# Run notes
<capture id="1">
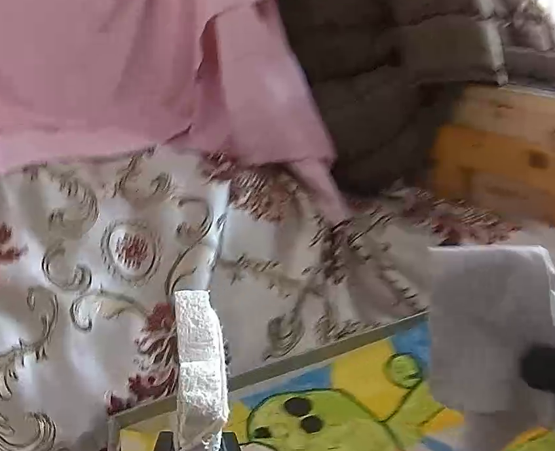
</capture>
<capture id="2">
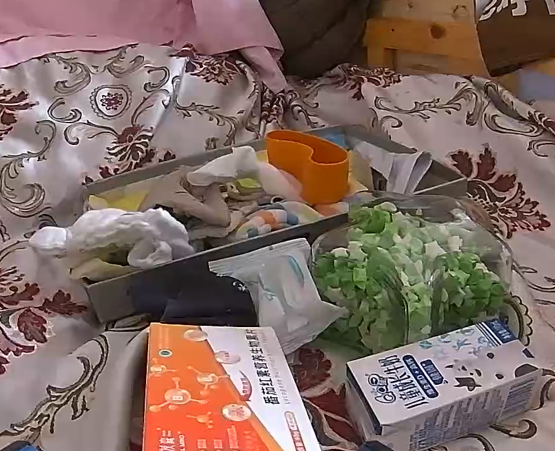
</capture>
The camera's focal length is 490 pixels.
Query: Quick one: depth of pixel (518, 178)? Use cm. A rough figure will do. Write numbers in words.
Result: Forty-seven centimetres.
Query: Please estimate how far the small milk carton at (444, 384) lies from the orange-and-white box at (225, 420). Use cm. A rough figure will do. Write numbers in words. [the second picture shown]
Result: Twelve centimetres.
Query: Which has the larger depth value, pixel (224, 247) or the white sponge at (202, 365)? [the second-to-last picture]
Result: Pixel (224, 247).
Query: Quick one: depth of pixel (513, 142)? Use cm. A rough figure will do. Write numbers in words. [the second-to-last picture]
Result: Sixty centimetres.
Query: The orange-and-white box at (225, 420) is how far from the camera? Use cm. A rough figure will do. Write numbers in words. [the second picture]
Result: Twenty centimetres.
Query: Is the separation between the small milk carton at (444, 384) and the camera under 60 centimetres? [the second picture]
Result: Yes.
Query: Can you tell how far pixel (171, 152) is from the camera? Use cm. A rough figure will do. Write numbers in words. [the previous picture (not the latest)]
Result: Sixty-one centimetres.
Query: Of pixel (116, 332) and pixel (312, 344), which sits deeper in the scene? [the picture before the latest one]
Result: Pixel (312, 344).
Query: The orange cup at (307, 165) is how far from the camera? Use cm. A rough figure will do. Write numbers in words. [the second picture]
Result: Forty-two centimetres.
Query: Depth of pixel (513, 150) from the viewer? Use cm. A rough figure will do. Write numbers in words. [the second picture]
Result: Forty-eight centimetres.
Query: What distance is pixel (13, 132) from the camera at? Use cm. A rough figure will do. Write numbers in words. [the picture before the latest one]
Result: Fifty-six centimetres.
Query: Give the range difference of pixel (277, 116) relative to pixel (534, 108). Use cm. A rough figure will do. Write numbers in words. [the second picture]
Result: Twenty centimetres.
